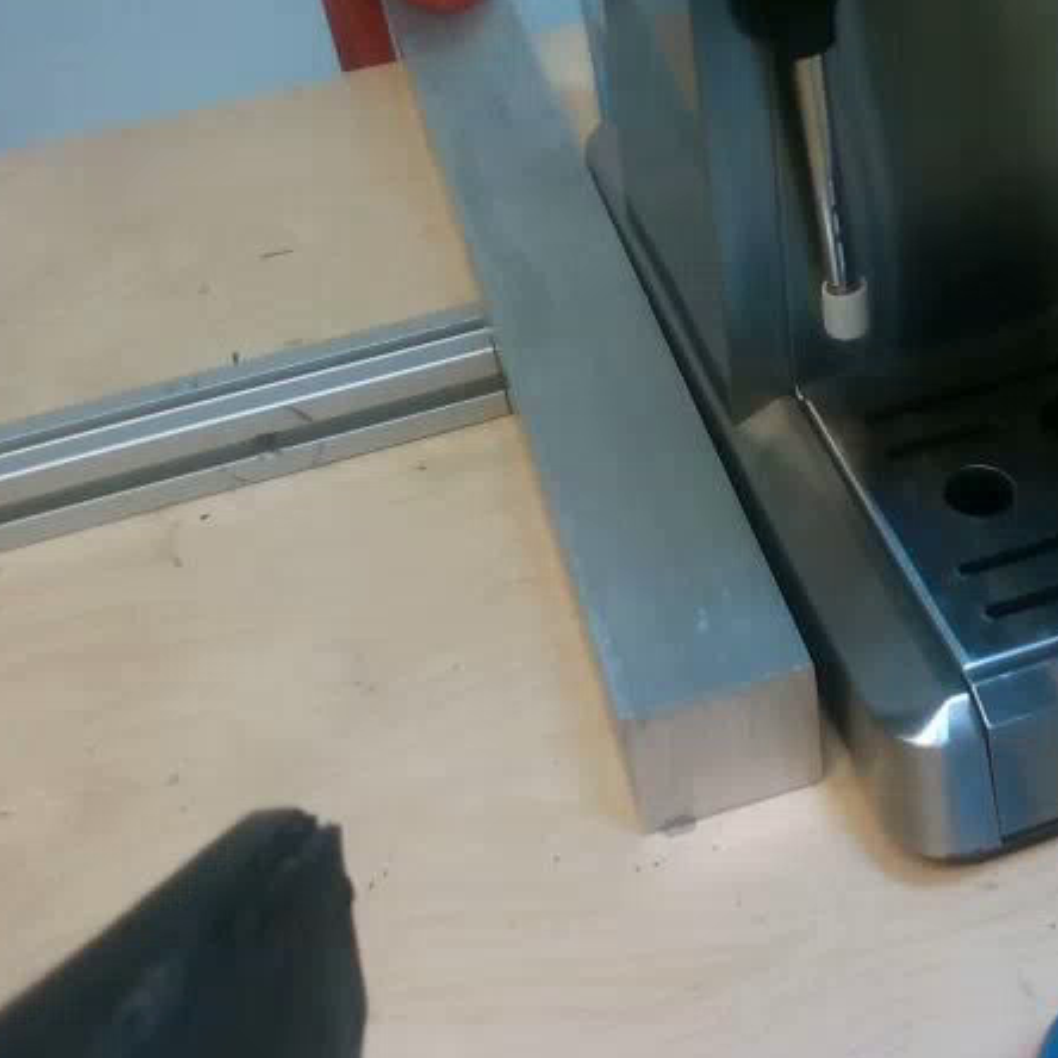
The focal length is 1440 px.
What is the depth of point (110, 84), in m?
0.780
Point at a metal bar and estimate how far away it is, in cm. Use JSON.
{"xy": [82, 468], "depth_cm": 48.4}
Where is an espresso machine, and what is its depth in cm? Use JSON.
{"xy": [1044, 265], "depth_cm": 42.4}
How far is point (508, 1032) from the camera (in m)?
0.353
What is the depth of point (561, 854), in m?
0.387
